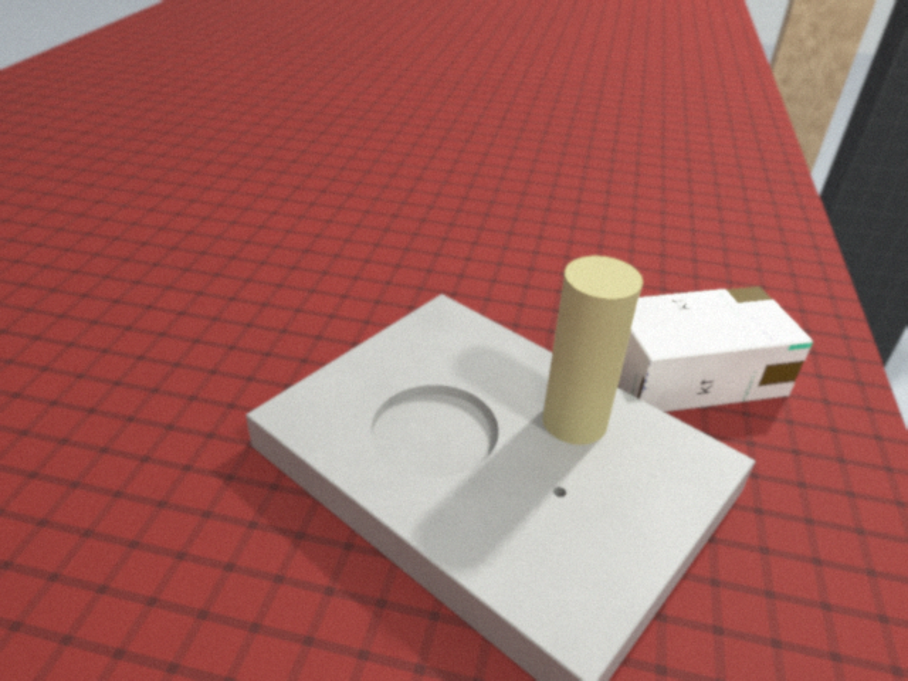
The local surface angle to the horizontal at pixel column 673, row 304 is 0°.
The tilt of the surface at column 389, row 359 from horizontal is 0°.
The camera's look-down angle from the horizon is 38°.
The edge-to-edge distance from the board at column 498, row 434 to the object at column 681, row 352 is 0.3 inches.
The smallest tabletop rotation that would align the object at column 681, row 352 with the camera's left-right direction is 12°.
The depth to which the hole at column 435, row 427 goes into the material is 0.2 inches.
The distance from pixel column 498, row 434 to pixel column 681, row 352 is 3.3 inches.
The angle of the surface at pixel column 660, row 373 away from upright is 0°.
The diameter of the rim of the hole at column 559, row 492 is 0.2 inches.
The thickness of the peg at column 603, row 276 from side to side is 1.0 inches.
